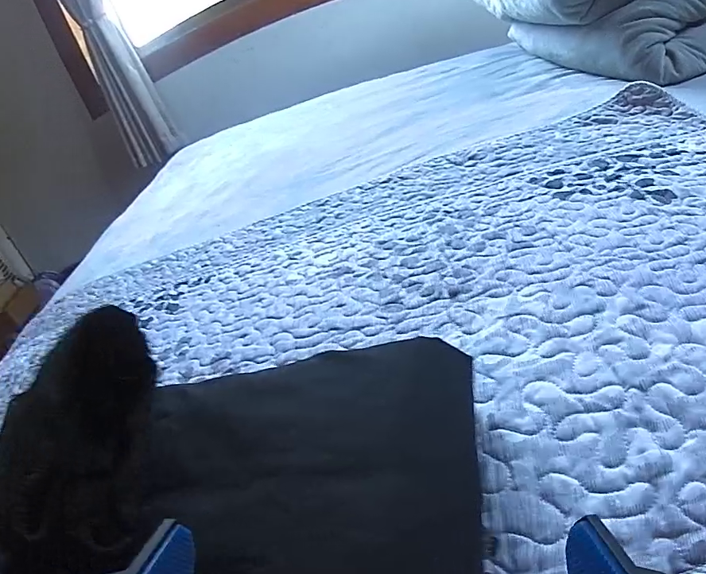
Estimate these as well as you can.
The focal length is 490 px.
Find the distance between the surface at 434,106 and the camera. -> approximately 968mm
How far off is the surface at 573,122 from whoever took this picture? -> approximately 635mm
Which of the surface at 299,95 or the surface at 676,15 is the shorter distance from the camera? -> the surface at 676,15
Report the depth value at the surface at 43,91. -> approximately 1914mm
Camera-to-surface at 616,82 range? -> approximately 759mm
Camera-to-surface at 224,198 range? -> approximately 955mm
